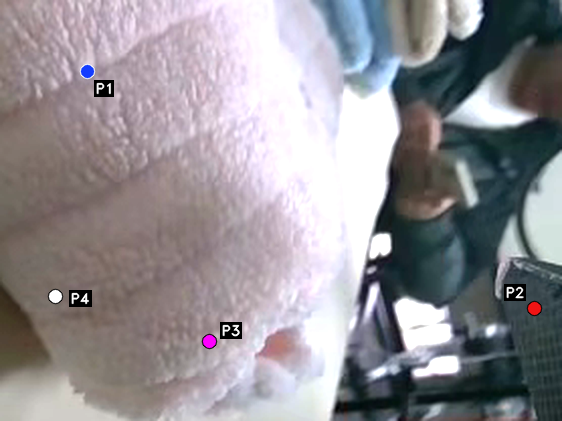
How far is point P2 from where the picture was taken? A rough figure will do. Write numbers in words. ten centimetres
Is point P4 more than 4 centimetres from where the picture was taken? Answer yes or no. yes
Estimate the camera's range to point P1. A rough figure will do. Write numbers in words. eight centimetres
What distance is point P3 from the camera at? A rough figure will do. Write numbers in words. nine centimetres
